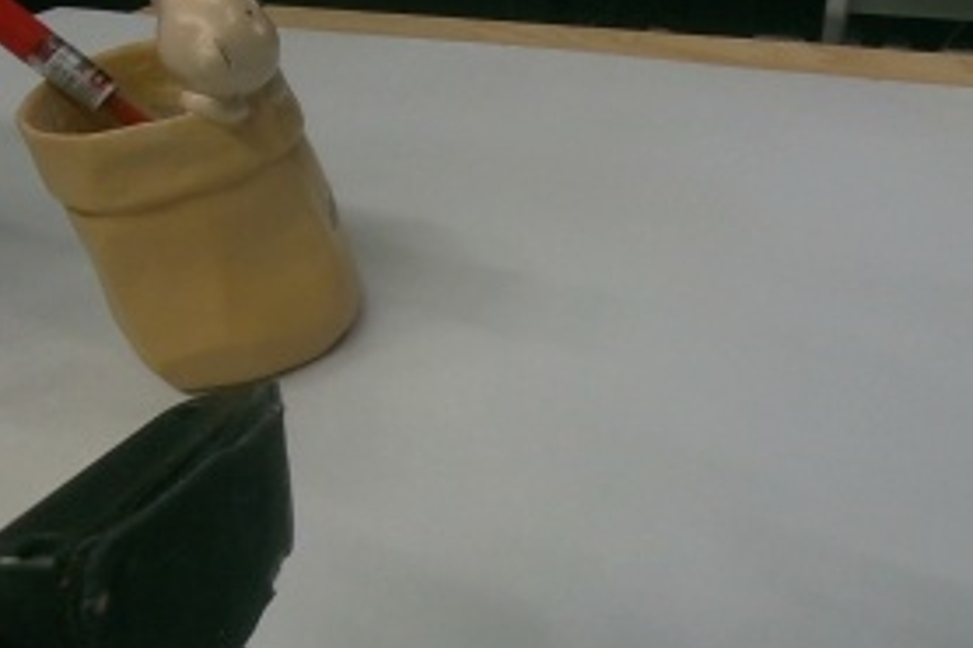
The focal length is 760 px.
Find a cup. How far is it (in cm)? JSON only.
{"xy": [215, 250], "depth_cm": 19.6}
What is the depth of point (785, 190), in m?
0.283
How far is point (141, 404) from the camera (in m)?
0.222
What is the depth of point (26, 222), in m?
0.317
